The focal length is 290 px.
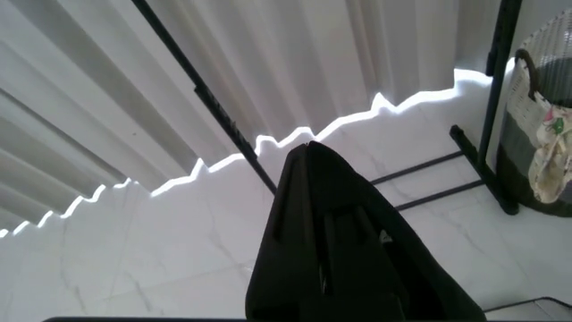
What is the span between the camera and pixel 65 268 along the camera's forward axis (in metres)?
1.535

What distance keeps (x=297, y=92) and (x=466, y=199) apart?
763mm

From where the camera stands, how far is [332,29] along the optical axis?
3.394 feet

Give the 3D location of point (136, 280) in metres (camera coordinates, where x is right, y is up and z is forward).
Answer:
(-0.677, -0.546, 1.341)

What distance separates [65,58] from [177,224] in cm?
83.0

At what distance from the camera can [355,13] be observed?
1001 millimetres

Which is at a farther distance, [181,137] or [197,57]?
[181,137]

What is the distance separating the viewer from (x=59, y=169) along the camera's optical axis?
5.132 feet

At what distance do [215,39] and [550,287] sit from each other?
1.295 meters

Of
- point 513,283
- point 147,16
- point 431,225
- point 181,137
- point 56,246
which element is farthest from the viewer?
point 56,246

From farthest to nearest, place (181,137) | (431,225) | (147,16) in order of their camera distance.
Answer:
1. (181,137)
2. (431,225)
3. (147,16)

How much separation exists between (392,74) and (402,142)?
0.292 meters

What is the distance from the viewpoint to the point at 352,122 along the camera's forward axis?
54.87 inches

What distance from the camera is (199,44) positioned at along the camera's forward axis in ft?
3.374

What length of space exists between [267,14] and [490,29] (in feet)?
2.786

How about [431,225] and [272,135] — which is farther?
[272,135]

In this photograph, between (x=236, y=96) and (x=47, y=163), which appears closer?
(x=236, y=96)

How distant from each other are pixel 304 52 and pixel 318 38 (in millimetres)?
73

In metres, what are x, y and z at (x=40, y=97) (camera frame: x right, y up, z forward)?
(-0.910, 0.245, 1.086)

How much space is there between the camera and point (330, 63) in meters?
1.146

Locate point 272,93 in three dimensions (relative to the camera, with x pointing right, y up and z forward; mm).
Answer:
(-43, 294, 1236)

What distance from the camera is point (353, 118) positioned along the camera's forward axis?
1381mm

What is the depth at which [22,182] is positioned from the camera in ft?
5.205
